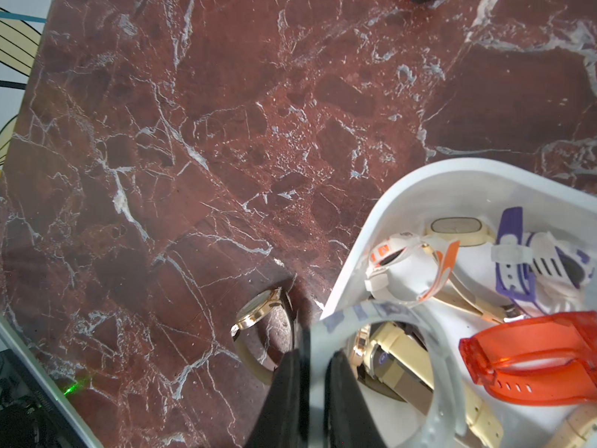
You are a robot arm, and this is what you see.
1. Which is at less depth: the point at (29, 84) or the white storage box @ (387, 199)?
The white storage box @ (387, 199), I think.
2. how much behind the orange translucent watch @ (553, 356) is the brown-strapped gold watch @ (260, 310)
The gap is 77 millimeters.
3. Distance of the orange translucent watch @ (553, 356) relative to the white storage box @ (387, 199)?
About 110 millimeters.
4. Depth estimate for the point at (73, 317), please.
I'd say 330 millimeters.
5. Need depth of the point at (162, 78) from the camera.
About 269 millimeters.
